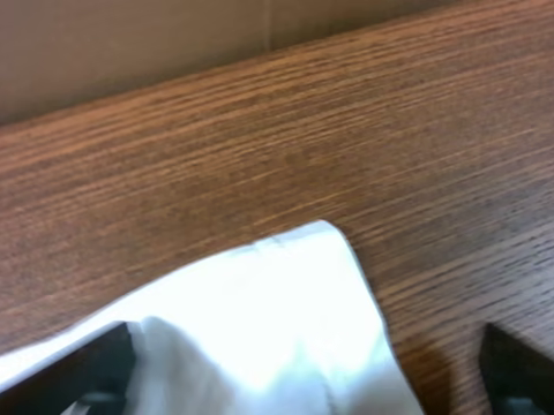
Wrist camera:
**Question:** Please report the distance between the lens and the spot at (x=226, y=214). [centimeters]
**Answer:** 12.0 cm

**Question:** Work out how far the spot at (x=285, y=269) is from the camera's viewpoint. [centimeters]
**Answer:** 10.7 cm

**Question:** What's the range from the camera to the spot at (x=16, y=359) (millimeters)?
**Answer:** 104 mm

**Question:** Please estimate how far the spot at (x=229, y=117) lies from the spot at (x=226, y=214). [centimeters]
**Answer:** 3.7 cm

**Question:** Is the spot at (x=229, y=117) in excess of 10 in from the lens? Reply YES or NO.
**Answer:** NO

